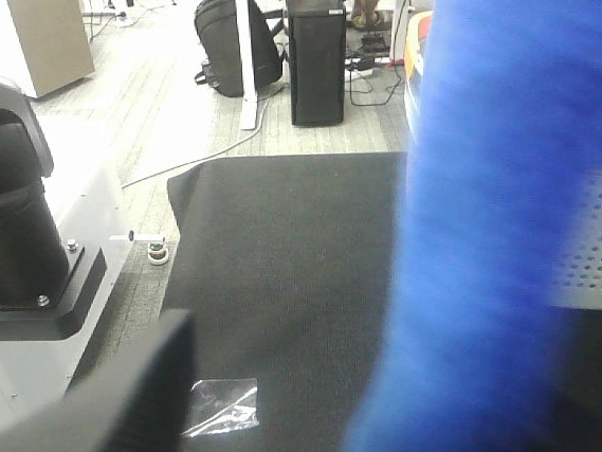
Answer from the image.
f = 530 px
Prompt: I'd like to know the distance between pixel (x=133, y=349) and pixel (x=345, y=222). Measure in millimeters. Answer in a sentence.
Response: The estimated distance from pixel (x=345, y=222) to pixel (x=133, y=349) is 511 millimeters.

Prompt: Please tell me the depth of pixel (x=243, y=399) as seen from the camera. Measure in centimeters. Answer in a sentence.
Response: Seen from the camera, pixel (x=243, y=399) lies at a depth of 44.1 centimeters.

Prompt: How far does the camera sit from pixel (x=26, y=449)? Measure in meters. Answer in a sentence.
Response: Relative to the camera, pixel (x=26, y=449) sits at a depth of 0.068 meters.

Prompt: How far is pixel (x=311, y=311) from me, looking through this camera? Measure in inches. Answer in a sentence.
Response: From the viewpoint of this photo, pixel (x=311, y=311) is 20.1 inches away.

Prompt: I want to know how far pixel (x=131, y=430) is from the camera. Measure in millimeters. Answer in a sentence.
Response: The camera sees pixel (x=131, y=430) at a depth of 83 millimeters.

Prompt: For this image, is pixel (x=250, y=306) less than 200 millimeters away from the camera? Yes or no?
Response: no

